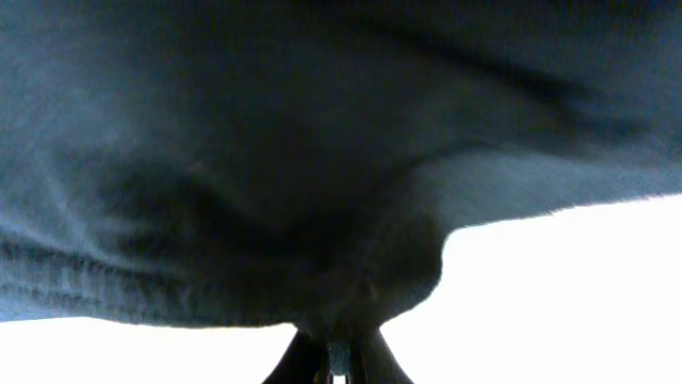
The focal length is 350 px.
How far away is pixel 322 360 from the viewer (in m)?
0.063
